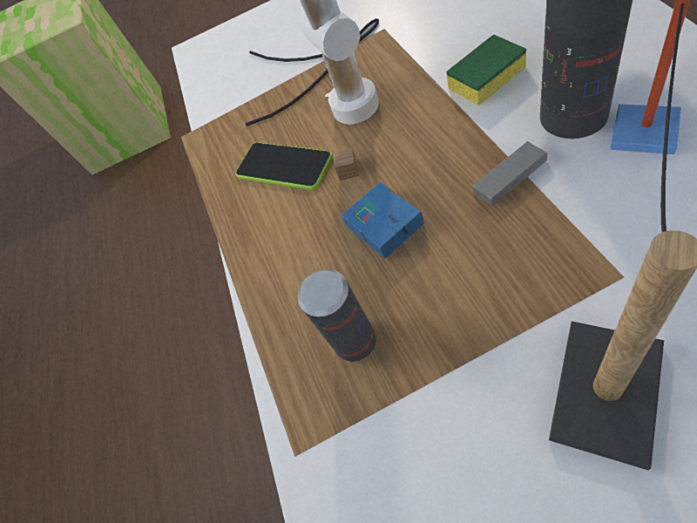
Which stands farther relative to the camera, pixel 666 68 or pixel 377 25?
pixel 377 25

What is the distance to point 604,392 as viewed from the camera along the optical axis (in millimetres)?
480

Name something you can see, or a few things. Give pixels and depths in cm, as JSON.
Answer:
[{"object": "sponge", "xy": [486, 69], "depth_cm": 74.6}, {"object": "block", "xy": [345, 164], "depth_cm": 72.9}, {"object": "can", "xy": [337, 314], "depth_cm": 49.7}]

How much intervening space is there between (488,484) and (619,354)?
0.189 meters

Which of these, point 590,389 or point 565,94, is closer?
point 590,389

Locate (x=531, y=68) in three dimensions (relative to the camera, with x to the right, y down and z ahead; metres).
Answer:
(0.277, -0.293, 0.771)

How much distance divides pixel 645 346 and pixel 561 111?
380 millimetres

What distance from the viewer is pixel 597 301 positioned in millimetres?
560

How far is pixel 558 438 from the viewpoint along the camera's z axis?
1.599 ft

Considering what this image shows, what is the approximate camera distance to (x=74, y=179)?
2170mm

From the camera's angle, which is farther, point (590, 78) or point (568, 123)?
point (568, 123)

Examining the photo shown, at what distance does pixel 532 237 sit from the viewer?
2.039 feet

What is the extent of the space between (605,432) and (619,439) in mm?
12

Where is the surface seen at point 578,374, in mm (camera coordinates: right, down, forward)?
(232, 114, 512)

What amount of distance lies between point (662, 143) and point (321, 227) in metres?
0.445

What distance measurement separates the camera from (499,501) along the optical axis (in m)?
0.486

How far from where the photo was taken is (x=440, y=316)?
1.968 ft

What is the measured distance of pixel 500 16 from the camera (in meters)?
0.852
